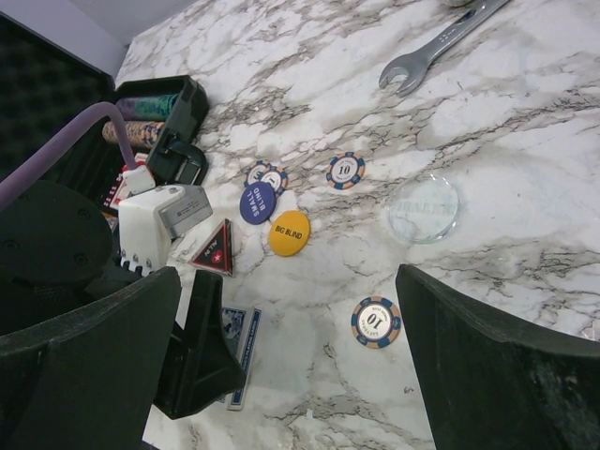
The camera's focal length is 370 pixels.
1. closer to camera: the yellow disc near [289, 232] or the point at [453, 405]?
The closer one is the point at [453, 405].
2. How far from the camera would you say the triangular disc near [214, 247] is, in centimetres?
Close to 41 centimetres.
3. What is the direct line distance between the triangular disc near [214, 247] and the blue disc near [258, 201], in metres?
I get 0.07 metres.
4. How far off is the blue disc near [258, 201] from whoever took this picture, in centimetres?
40 centimetres from the camera.
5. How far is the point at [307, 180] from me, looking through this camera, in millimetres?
381 millimetres, roughly.
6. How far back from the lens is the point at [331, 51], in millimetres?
Depth: 437 millimetres.
